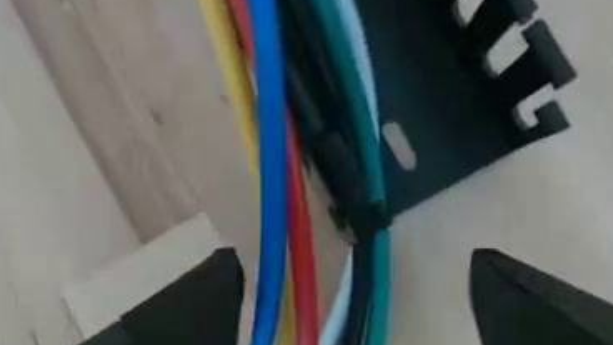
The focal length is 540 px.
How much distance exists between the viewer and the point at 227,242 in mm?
143

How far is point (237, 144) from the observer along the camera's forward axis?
14.6cm

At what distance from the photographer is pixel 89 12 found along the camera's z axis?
152 millimetres

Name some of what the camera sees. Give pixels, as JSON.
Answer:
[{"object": "cables", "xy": [275, 134]}]

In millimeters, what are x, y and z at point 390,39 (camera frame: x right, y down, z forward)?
(22, -35, 144)

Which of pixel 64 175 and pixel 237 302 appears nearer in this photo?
pixel 237 302

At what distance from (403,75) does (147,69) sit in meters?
0.069

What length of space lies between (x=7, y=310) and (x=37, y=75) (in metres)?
0.065

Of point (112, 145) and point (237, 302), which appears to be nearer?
point (237, 302)

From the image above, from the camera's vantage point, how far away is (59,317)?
0.144 meters

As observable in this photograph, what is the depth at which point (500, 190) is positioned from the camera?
0.139 m

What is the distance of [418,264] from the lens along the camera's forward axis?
138 mm

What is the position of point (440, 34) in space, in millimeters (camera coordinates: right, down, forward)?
(35, -36, 144)

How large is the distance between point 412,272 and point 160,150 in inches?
2.90

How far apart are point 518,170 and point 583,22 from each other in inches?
1.69

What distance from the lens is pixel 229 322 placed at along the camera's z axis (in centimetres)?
9.1

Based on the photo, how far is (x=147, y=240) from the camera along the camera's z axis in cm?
14.4
